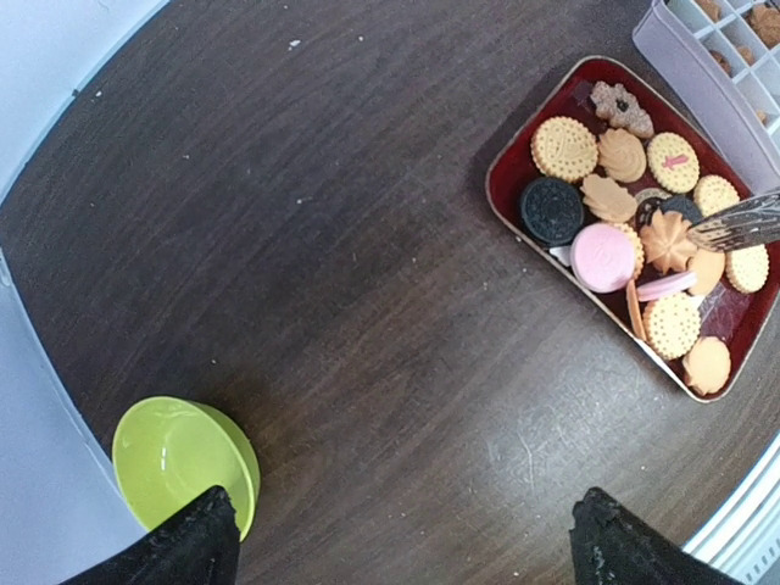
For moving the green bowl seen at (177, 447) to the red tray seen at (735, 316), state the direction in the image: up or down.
Up.
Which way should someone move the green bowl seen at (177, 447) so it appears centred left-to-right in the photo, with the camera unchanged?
Right.
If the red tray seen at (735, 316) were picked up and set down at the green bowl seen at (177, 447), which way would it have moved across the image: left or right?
Left.
